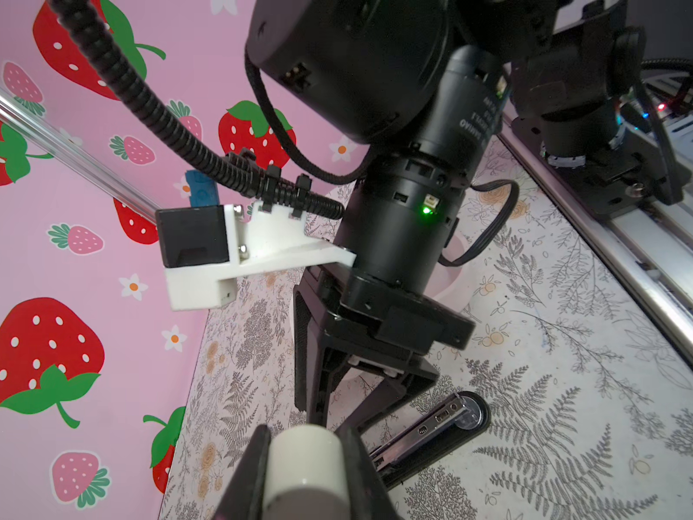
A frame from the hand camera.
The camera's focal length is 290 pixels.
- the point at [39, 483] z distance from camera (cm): 37.0
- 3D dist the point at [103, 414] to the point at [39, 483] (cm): 11.7
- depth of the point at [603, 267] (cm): 31.3
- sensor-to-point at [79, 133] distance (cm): 58.2
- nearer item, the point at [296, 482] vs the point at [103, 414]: point at [296, 482]
